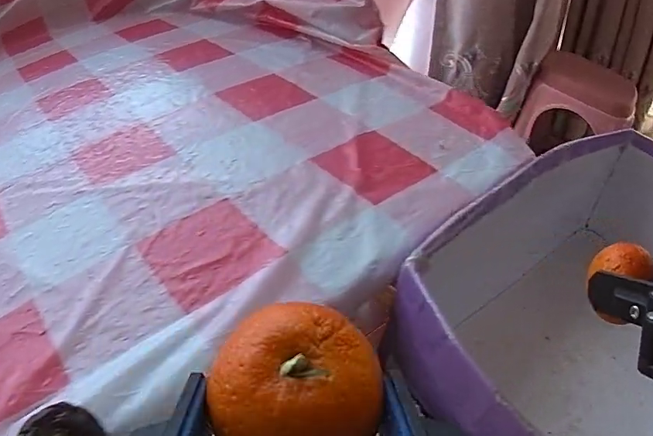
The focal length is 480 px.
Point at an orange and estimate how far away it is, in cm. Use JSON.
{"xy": [296, 389], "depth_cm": 9.8}
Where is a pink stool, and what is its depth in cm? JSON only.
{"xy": [579, 101], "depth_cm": 95.4}
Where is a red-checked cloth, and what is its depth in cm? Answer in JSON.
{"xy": [114, 163], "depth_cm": 27.5}
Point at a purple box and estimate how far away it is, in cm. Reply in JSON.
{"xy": [424, 372], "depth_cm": 20.8}
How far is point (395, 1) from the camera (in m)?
0.411
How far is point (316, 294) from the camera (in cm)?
20.9
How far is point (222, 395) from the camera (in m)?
0.102
